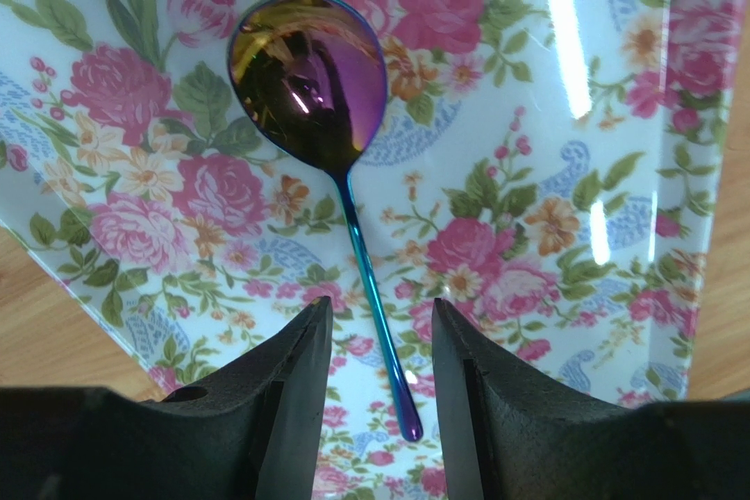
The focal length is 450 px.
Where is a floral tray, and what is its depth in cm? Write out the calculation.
Position in the image: (529, 219)
Edges: (28, 250), (705, 250)
Apparent size = 705 - 28 = 677 px
Actual size: about 22.8 cm
Distance = focal length * actual size / apparent size = 450 * 22.8 / 677 = 15.2 cm
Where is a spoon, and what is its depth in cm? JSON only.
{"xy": [307, 83], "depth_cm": 11.0}
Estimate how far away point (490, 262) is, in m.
0.174
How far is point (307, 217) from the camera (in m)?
0.155
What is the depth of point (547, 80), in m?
0.136
